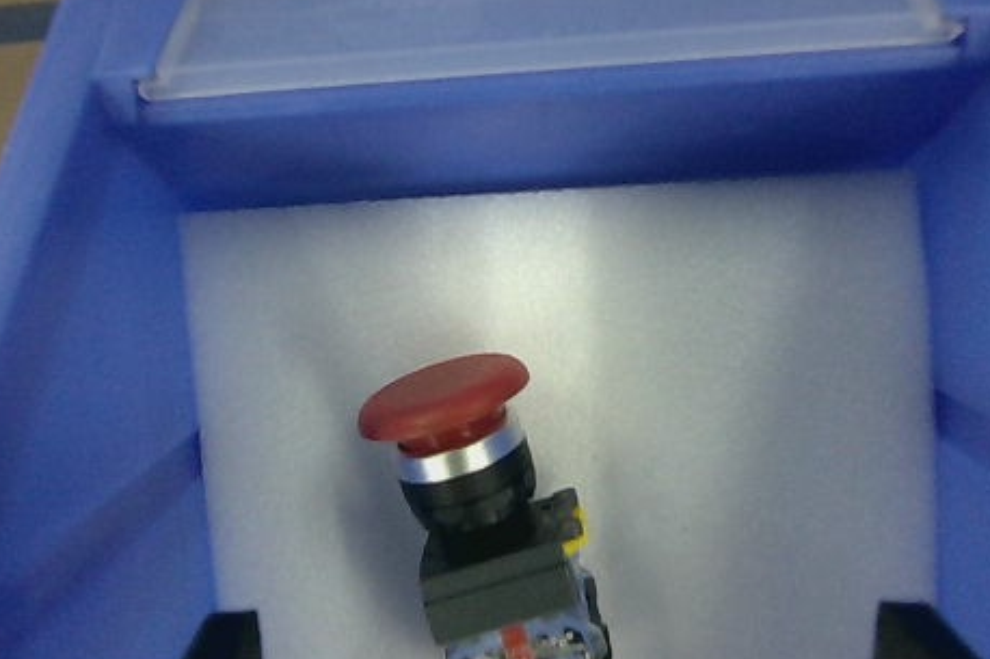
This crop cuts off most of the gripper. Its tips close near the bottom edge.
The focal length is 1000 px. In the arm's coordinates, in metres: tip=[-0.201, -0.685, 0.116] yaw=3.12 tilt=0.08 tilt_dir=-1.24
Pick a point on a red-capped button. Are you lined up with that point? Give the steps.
Red-capped button: pixel (444, 407)
Spot straight below the gripper: (554, 534)
Gap right in the picture ≈ -0.023 m
Gap up in the picture ≈ 0.029 m
Picture right, in the arm's axes = (cos(yaw), sin(yaw)) = (cos(3.12), sin(3.12)) = (-1.000, 0.022)
Picture up, in the arm's axes = (-sin(yaw), cos(yaw)) = (-0.022, -1.000)
Move = gap right × picture right + gap up × picture up = -0.023 × (-1.000, 0.022) + 0.029 × (-0.022, -1.000) = (0.022, -0.030) m
New position = tip + move = (-0.201, -0.685) + (0.022, -0.030) = (-0.179, -0.715) m
Length of the move = √(0.022² + (-0.030)²) = 0.037 m
Lined up (within 0.02 m)? 0.037 ≥ 0.02, so no
